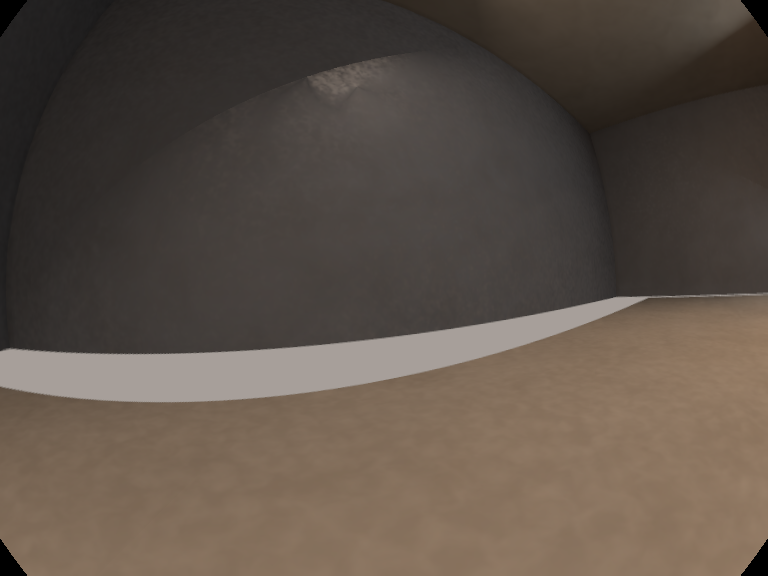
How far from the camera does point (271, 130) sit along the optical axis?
1319mm

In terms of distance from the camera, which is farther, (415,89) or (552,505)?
(415,89)

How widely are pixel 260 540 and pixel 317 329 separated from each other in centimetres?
125.8

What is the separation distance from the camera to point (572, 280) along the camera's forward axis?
9.042 feet

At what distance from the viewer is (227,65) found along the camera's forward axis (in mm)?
1156

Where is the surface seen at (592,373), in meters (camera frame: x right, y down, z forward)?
(0.632, 0.259, 0.643)

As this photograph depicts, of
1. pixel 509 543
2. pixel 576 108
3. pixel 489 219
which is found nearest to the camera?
pixel 509 543

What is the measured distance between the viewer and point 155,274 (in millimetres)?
1045

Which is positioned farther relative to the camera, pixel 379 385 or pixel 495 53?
pixel 495 53

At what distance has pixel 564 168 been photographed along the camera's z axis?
288.1 cm

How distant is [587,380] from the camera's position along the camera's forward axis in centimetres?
60.1

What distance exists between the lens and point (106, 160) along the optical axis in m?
0.856

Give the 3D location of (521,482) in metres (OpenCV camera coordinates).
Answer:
(0.192, 0.272, 0.285)

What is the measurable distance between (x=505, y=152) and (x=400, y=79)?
1201mm

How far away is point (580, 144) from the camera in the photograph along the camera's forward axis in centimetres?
335.9

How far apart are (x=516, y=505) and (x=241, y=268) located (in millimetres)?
1396

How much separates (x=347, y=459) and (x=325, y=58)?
7.288 ft

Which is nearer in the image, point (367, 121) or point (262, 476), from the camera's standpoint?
point (262, 476)

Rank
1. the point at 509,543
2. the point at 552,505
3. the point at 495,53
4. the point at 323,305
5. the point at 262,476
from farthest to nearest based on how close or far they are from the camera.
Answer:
the point at 495,53 → the point at 323,305 → the point at 262,476 → the point at 552,505 → the point at 509,543

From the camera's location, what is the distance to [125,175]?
0.932 metres

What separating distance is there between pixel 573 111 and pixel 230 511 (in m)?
5.629

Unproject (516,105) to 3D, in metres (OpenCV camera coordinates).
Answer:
(1.541, -2.123, 2.466)

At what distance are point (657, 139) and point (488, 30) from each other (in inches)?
139.54
